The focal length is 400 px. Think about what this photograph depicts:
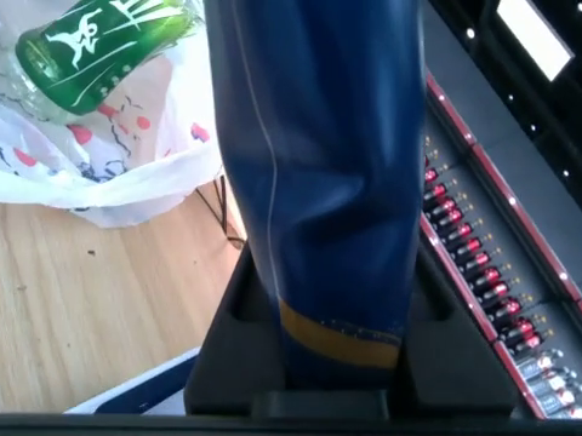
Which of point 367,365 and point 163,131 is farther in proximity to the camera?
point 163,131

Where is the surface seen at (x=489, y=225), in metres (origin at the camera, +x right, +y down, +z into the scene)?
(0.944, 0.037, 1.879)

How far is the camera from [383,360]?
2.73 inches

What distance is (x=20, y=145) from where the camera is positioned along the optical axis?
0.274 m

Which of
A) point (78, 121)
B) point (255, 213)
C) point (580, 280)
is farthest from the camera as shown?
point (580, 280)

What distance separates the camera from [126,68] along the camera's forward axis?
1.152ft

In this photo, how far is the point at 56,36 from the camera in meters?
0.320

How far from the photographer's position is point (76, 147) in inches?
14.41

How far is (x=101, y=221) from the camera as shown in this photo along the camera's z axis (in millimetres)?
333

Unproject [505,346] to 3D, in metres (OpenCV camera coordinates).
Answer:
(0.937, 0.565, 1.727)

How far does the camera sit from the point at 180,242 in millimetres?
453

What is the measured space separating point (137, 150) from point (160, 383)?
0.317 metres

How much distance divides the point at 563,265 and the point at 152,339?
6.713 ft

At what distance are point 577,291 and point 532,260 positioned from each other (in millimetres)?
219

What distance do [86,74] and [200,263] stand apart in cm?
22.7

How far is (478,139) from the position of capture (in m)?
2.018

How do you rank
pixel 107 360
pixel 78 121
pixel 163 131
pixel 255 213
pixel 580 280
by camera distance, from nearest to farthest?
pixel 255 213 < pixel 107 360 < pixel 78 121 < pixel 163 131 < pixel 580 280

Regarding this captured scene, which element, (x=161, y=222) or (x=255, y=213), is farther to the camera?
(x=161, y=222)

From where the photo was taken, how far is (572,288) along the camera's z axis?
65.16 inches

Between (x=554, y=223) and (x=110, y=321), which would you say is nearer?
(x=110, y=321)

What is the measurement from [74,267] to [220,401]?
0.270 m

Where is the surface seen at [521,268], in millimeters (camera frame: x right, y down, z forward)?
(1067, 232, 1819)

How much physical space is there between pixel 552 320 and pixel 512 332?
212mm
